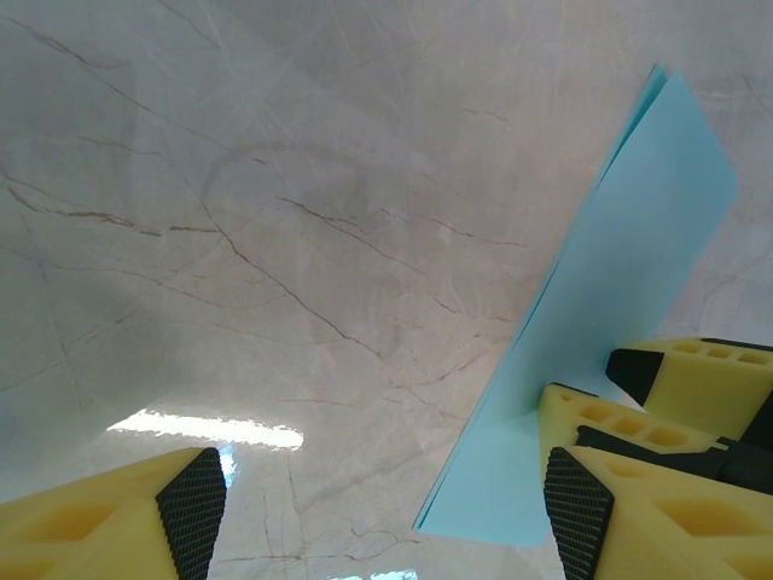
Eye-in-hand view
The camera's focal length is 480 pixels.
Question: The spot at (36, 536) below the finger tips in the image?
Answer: Yes.

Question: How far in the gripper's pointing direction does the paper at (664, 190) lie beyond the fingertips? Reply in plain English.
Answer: 12.8 cm from the fingertips.

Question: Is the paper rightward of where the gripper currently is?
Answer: yes

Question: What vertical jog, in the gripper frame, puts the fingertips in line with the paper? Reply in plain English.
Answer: About 2.4 cm up.

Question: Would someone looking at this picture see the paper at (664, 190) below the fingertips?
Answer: No.

